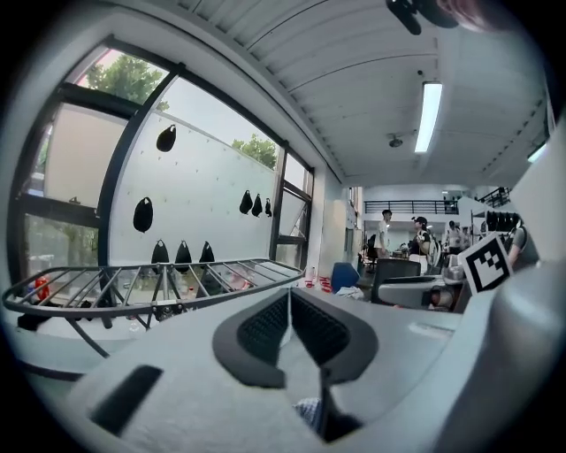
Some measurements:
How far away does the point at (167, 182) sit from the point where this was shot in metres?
0.83 m

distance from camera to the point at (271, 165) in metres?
1.74 m

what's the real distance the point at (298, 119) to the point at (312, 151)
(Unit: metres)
0.64 m

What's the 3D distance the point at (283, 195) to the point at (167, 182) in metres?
1.47 m

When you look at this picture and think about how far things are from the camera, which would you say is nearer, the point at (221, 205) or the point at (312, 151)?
the point at (221, 205)

